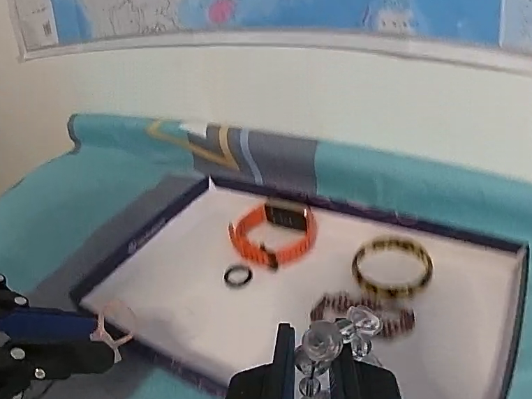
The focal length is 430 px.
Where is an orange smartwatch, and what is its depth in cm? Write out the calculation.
Pixel: (287, 216)
Edge pixels: (238, 252), (312, 215)
Size in pixels = √((312 - 238)² + (252 - 215)²) = 83 px
True size ≈ 6.8 cm
Distance from the camera = focal length · true size / size in pixels = 430 · 6.8 / 83 = 35.2 cm
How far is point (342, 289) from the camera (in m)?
0.31
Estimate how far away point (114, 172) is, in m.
0.51
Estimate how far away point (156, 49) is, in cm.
46.7
